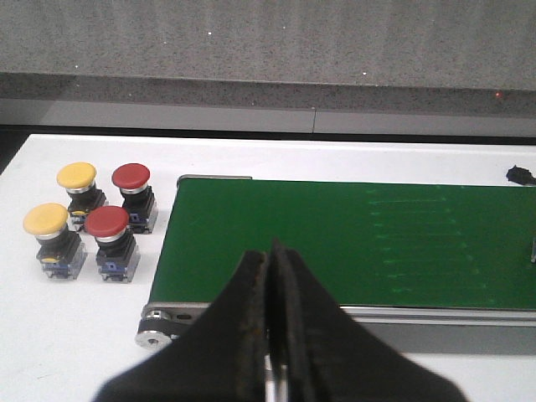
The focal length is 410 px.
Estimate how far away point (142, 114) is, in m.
0.59
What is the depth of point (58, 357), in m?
0.36
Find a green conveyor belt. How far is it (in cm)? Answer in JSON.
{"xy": [382, 244], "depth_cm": 37.5}
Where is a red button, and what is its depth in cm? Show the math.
Pixel: (129, 176)
Endpoints: (112, 176), (149, 176)
Span in pixels = 149 - 112 = 37 px
Real span: about 3.8 cm
Depth = focal length * real span / span in pixels = 410 * 3.8 / 37 = 42.1 cm
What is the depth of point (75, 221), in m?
0.46
